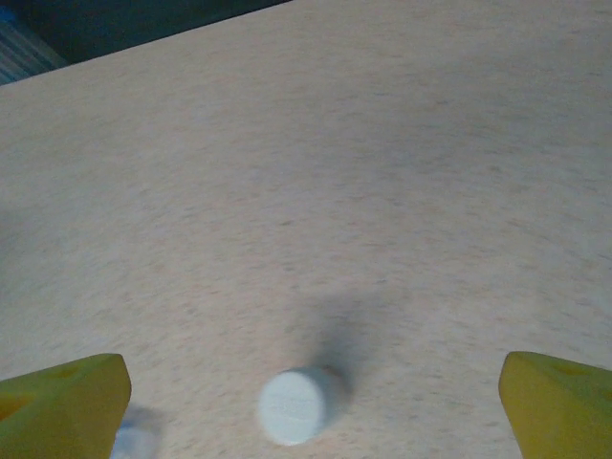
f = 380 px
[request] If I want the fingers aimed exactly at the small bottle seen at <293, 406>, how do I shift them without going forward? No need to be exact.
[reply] left 0 inches / down 5 inches
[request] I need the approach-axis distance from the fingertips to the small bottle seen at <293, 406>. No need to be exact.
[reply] 3 inches
